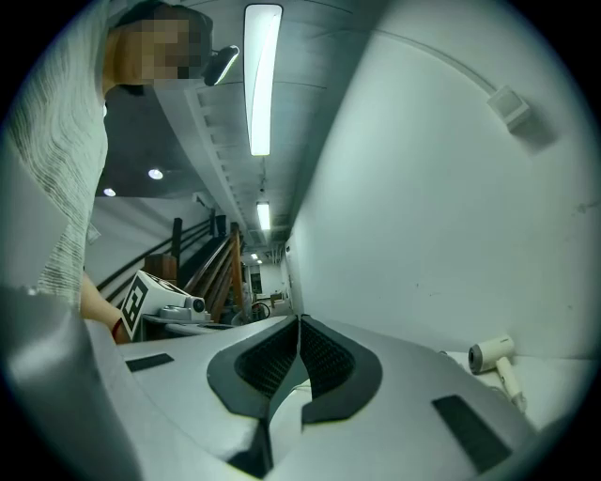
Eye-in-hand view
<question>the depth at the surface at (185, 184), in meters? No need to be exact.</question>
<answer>Roughly 2.48 m.</answer>
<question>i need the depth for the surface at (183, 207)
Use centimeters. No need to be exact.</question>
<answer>Estimated at 276 cm.</answer>
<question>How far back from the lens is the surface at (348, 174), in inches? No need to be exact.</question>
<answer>The surface at (348, 174) sits about 33 in away.</answer>
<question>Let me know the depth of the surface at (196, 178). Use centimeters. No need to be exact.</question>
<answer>I'd estimate 244 cm.</answer>
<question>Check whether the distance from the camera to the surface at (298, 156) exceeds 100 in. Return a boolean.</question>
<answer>false</answer>
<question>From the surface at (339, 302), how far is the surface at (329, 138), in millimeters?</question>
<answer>Close to 1395 mm.</answer>
